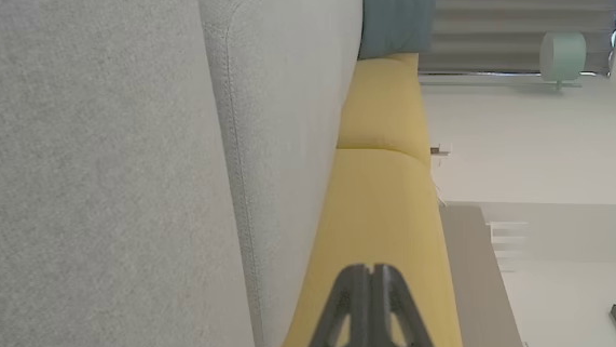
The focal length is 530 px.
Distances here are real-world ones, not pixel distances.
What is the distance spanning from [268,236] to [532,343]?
1.36m

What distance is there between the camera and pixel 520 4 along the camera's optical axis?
11.593 ft

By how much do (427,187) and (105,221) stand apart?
1413 mm

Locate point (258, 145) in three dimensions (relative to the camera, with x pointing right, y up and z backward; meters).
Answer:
(-0.060, 0.033, -0.672)

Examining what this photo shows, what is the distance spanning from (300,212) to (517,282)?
57.37 inches

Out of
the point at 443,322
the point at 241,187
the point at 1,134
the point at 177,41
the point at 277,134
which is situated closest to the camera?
the point at 1,134

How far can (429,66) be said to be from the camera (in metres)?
3.77

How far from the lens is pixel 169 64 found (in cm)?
33.3

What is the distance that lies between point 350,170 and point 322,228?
36.1 centimetres

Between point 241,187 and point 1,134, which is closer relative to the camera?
point 1,134

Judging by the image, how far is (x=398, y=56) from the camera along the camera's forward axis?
2930 millimetres

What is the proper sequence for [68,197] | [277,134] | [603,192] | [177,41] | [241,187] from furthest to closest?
[603,192], [277,134], [241,187], [177,41], [68,197]

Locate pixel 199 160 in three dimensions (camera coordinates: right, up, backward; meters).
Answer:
(-0.073, 0.008, -0.374)

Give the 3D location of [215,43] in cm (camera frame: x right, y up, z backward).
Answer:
(-9.8, 13.8, -60.2)

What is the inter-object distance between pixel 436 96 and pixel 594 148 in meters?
1.07

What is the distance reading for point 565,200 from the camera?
6.689 ft

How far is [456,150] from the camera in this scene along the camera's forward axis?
8.333ft

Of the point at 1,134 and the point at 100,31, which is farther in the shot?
the point at 100,31

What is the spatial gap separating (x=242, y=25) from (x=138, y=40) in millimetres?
365

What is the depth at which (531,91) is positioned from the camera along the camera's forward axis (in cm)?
341.2

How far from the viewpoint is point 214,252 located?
0.39 m

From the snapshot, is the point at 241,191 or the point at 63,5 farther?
the point at 241,191

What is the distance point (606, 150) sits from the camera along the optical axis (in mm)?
2475
